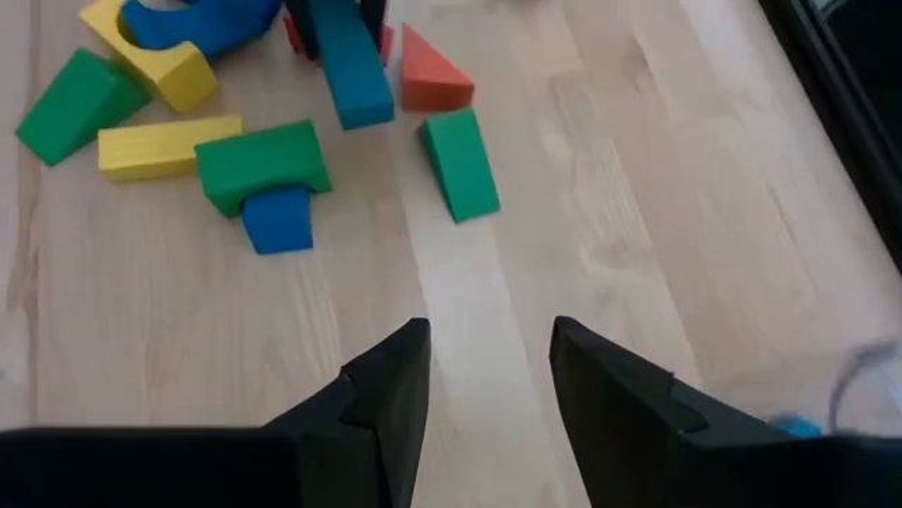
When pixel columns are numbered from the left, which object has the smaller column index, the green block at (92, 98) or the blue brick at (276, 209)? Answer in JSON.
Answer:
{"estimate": "the green block"}
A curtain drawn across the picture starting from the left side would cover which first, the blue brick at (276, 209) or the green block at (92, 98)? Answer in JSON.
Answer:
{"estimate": "the green block"}
